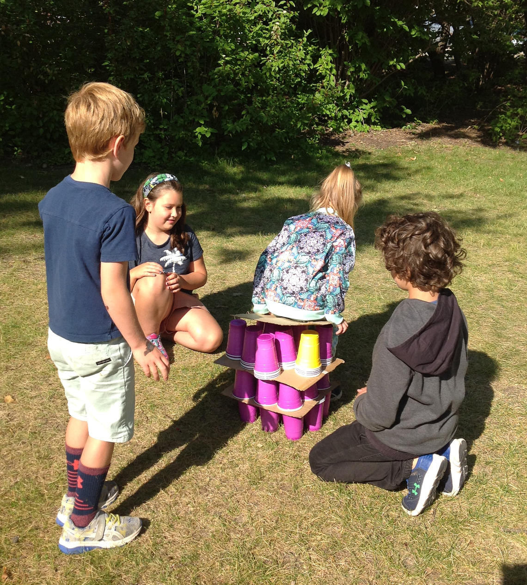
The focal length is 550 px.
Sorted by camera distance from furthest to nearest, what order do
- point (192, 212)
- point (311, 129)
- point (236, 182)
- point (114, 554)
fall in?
point (311, 129)
point (236, 182)
point (192, 212)
point (114, 554)

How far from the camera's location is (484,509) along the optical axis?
276 centimetres

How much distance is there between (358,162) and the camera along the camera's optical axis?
9680mm

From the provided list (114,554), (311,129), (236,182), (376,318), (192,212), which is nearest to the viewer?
(114,554)

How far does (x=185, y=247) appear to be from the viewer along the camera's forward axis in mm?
4020

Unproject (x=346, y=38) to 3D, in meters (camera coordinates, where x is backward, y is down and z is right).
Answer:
(-10.35, -4.80, 1.58)

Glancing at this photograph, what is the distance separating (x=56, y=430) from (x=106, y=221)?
176cm

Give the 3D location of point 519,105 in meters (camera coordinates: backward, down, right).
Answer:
(-11.52, -3.92, 5.39)

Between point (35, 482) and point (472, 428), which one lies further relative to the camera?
point (472, 428)

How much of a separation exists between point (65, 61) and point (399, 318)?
763 centimetres

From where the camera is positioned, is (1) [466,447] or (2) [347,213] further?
(2) [347,213]

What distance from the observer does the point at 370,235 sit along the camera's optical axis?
652 cm

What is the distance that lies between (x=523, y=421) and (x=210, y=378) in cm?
206

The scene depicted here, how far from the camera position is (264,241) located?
20.4 feet

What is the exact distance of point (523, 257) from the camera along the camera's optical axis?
19.8 ft

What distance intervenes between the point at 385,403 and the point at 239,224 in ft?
14.7

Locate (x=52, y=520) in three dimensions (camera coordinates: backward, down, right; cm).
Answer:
(-261, 109, -101)

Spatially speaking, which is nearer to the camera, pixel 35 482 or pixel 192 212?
pixel 35 482

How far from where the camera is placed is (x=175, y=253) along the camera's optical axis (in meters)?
3.98

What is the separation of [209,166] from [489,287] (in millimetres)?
5043

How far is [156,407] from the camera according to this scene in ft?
11.5

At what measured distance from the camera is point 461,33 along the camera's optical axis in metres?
11.9

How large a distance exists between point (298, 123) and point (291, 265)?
674 centimetres
